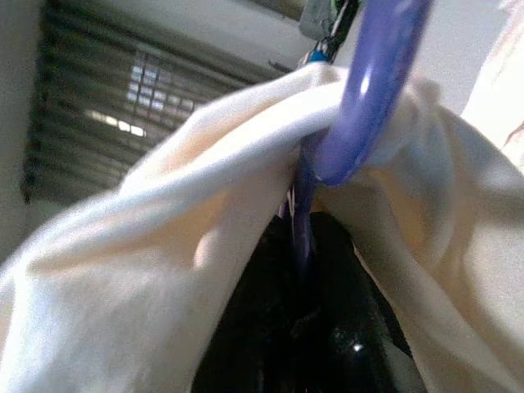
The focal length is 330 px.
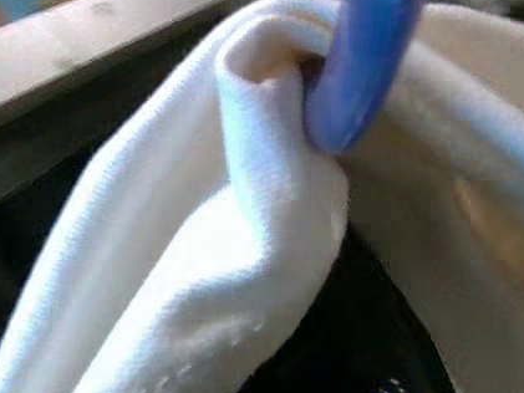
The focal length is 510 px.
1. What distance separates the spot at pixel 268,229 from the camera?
~0.058 m.
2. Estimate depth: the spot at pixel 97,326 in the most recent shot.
~0.071 m.
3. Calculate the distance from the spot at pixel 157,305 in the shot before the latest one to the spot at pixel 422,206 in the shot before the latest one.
~0.068 m.
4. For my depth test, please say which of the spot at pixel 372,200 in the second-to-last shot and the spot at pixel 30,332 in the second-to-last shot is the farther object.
The spot at pixel 372,200 in the second-to-last shot.
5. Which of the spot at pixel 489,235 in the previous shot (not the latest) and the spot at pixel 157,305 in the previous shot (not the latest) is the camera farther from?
The spot at pixel 489,235 in the previous shot (not the latest).
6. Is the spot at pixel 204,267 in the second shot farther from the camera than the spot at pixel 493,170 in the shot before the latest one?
No.
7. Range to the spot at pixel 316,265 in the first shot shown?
~0.072 m.
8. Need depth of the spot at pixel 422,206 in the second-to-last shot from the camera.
~0.085 m.
